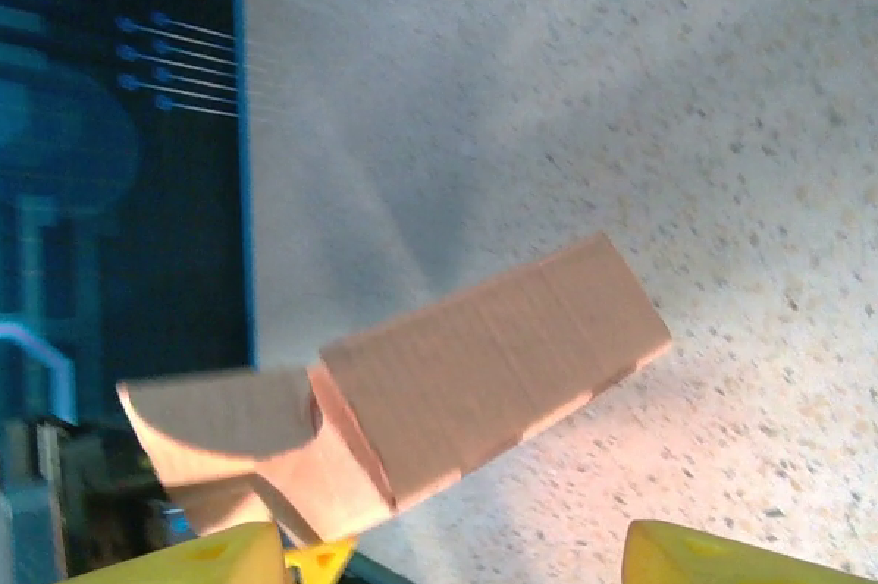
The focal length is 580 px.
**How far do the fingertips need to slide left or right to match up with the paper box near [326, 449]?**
left by 30 millimetres

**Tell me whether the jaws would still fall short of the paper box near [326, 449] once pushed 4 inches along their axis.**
no

